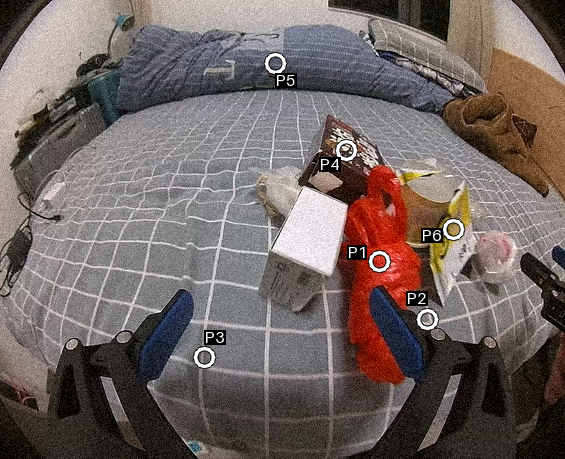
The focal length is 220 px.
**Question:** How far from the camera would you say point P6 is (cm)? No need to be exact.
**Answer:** 17 cm

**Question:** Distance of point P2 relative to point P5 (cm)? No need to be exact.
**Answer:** 85 cm

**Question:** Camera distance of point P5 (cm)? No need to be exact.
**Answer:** 62 cm

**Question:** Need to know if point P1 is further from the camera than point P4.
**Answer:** no

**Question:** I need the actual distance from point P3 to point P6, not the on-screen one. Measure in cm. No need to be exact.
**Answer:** 26 cm

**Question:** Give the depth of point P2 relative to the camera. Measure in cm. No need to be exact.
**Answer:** 15 cm

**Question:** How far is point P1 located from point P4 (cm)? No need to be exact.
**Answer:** 13 cm

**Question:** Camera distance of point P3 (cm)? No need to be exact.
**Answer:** 14 cm

